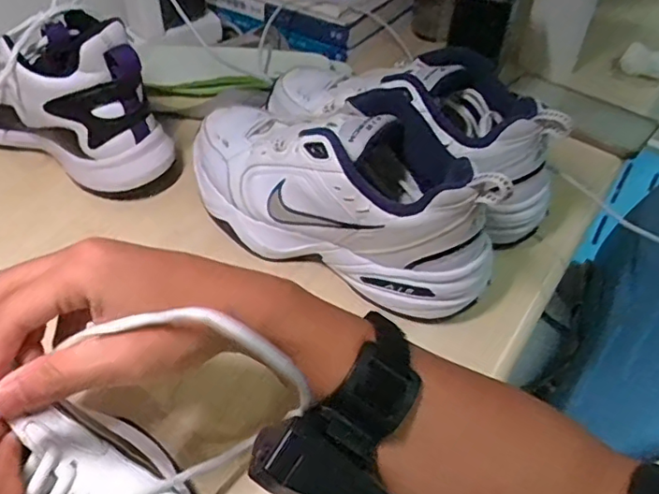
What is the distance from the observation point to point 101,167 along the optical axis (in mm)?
485

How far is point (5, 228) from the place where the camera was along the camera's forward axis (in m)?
0.482

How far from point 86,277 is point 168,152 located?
0.898 feet

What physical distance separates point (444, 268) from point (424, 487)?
14.8 cm

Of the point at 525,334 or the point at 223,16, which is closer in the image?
the point at 525,334

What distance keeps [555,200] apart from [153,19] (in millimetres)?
494

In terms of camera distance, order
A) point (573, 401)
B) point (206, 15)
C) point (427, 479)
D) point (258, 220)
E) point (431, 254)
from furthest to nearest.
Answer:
point (206, 15) → point (573, 401) → point (258, 220) → point (431, 254) → point (427, 479)

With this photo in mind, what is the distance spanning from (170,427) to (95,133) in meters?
0.250

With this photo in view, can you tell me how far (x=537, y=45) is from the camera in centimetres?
62.1

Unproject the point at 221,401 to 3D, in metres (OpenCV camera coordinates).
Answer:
(-0.069, 0.099, 0.361)

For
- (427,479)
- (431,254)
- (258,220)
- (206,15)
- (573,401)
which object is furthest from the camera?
(206,15)

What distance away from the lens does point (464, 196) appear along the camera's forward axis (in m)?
0.356

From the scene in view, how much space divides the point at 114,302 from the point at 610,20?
2.692 feet

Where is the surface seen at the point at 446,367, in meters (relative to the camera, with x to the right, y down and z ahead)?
(0.064, 0.067, 0.317)

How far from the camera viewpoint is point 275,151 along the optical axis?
420 millimetres

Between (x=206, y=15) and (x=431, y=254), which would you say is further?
(x=206, y=15)

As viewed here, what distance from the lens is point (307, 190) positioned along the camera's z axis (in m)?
0.396

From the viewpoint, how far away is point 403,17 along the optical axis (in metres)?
0.790

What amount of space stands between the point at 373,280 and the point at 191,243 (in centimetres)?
16.7

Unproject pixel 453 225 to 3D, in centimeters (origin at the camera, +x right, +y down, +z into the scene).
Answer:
(7.9, -1.4, 36.6)

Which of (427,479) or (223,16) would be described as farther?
(223,16)

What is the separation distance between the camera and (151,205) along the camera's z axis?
0.501 m

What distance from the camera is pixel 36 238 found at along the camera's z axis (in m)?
0.476
